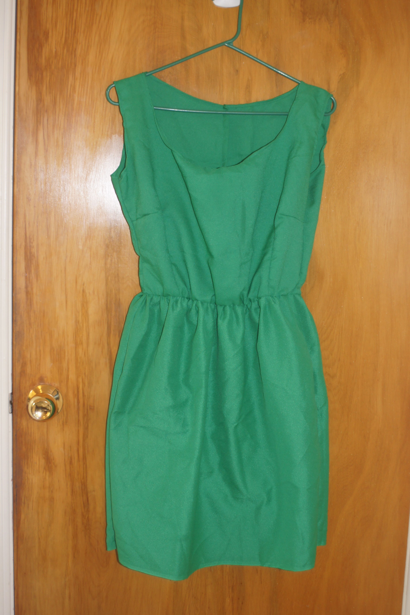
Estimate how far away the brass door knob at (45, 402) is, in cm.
160.7
